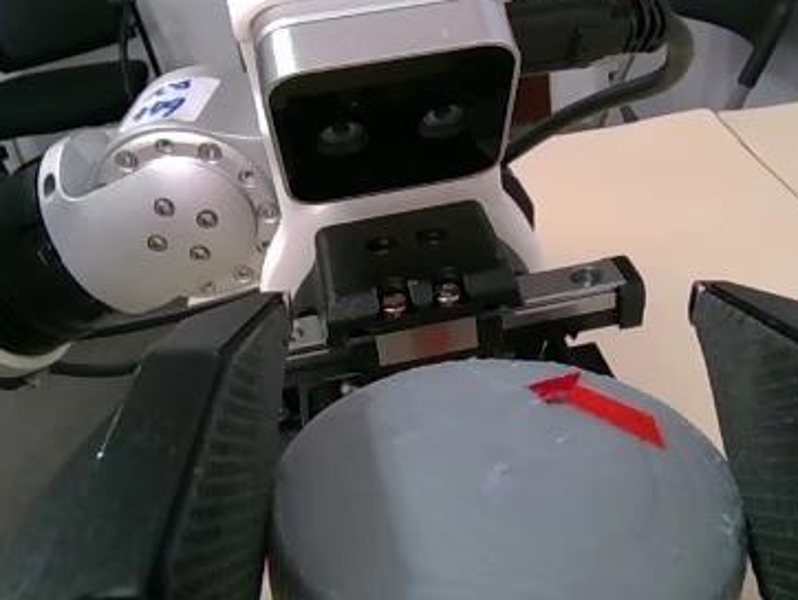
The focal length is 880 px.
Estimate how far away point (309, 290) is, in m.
0.190
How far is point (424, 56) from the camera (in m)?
0.141
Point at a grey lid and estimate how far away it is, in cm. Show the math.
Position in the image: (508, 570)
Endpoints: (272, 553), (743, 553)
Size in pixels = 743 − 272 = 471 px
Real size ≈ 4.4 cm
Distance from the camera = focal length × real size / size in pixels = 880 × 4.4 / 471 = 8.2 cm
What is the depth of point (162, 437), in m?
0.066
